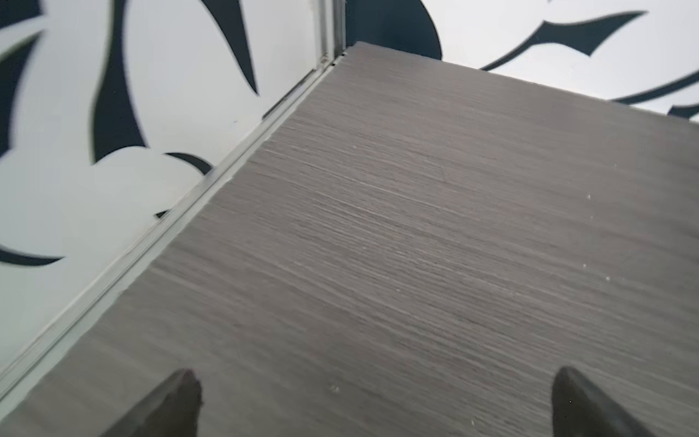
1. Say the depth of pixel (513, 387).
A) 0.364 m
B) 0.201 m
B
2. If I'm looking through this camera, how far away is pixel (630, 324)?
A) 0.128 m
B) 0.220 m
B
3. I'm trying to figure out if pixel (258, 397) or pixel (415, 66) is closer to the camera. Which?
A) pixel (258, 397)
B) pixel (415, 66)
A
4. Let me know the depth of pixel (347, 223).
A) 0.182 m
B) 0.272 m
B
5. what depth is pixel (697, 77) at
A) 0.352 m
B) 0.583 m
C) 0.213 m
A
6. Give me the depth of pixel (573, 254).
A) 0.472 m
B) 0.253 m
B
